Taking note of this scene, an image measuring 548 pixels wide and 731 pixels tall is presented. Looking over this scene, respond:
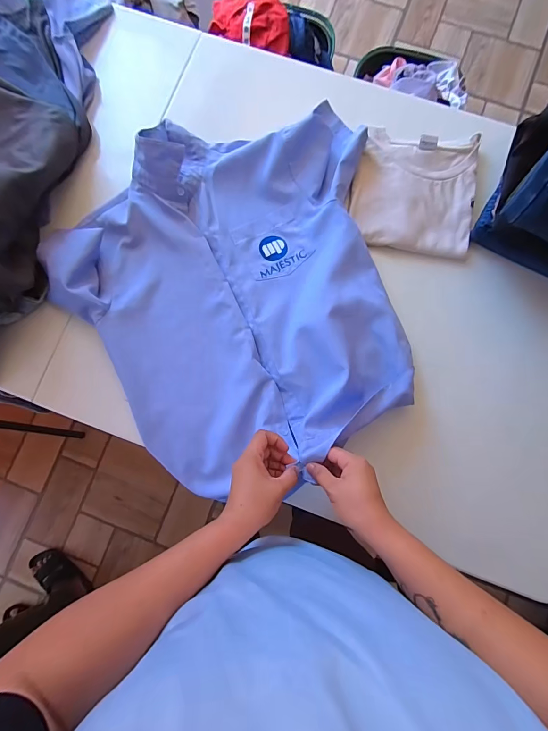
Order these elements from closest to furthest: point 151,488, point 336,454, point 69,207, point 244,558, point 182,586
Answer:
point 182,586 < point 244,558 < point 336,454 < point 69,207 < point 151,488

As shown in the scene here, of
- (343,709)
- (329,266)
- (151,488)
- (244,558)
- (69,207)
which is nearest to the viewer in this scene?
(343,709)

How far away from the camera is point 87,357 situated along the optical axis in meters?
0.577

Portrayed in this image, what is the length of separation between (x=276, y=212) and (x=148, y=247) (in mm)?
228

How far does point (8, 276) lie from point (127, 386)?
0.233 meters

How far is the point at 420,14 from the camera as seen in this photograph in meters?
1.528

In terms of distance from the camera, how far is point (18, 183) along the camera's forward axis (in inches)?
20.35

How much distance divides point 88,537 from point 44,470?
0.294m

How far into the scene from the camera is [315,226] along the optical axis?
0.581 m

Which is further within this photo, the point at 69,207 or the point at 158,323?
the point at 69,207

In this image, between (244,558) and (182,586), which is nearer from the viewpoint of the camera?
(182,586)

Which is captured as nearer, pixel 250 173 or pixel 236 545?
pixel 236 545

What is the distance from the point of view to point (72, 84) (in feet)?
2.055

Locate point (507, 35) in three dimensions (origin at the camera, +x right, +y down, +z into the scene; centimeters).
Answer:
(99.1, -140.1, 150.0)

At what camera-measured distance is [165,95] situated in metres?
0.678

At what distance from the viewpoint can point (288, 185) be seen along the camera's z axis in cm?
59.7

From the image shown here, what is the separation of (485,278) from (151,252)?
0.575 m

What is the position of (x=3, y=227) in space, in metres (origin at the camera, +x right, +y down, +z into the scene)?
(-0.396, -0.202, 0.506)

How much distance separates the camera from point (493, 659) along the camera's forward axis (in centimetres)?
28.8

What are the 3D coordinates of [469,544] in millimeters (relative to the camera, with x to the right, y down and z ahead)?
(347, 317, 607)

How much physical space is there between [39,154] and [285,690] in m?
0.741

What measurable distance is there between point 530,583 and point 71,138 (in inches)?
41.18

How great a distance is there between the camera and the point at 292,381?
538mm
